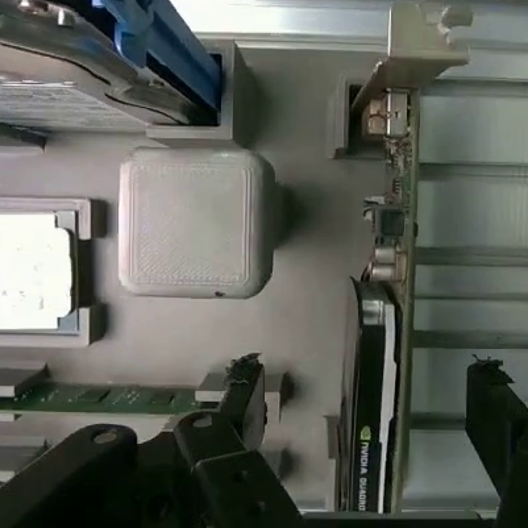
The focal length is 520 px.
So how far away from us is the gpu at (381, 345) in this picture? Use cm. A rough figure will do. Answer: ~16 centimeters
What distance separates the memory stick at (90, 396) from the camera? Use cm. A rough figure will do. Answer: ~22 centimeters
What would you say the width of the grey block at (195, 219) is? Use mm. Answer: ~30 millimeters
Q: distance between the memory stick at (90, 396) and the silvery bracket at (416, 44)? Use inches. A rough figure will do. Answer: ~8 inches
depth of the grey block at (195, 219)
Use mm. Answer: ~98 millimeters
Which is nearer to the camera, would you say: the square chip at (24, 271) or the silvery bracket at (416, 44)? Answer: the silvery bracket
